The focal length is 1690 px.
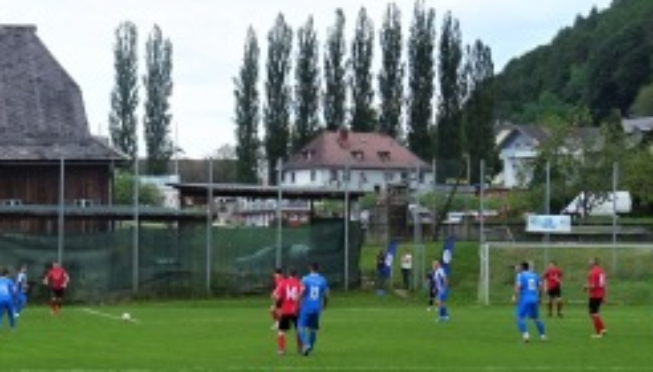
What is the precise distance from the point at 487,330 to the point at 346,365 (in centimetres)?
1187

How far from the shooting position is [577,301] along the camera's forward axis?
53892 millimetres

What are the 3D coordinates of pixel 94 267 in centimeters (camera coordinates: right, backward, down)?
(-729, -5285, 255)

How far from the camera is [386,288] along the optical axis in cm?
5631

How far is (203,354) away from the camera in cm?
2851

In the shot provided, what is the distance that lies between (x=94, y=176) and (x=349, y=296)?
55.3 feet

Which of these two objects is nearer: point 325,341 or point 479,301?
point 325,341

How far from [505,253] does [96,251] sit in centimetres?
1474

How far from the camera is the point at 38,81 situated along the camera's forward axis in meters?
73.8

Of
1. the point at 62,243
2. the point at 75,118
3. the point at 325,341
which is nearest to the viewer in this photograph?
the point at 325,341

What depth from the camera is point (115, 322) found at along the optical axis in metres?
41.1

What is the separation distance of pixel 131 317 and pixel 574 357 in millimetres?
18015

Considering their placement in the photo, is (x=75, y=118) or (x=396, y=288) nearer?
(x=396, y=288)

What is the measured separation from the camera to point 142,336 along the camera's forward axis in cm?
3454

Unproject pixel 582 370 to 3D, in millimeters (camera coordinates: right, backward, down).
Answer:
(3736, -25332, 2710)

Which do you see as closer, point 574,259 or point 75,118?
point 574,259

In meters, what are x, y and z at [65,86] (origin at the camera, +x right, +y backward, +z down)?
(-11.53, -74.21, -4.41)

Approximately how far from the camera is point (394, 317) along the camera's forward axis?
44.1m

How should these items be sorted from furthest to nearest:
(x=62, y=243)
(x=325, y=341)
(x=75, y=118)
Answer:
(x=75, y=118) → (x=62, y=243) → (x=325, y=341)

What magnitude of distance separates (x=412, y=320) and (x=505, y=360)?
1507 centimetres

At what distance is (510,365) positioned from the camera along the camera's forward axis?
26272 millimetres

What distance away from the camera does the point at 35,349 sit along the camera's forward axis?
2958cm

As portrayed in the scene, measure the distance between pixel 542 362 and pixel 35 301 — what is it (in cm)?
2856
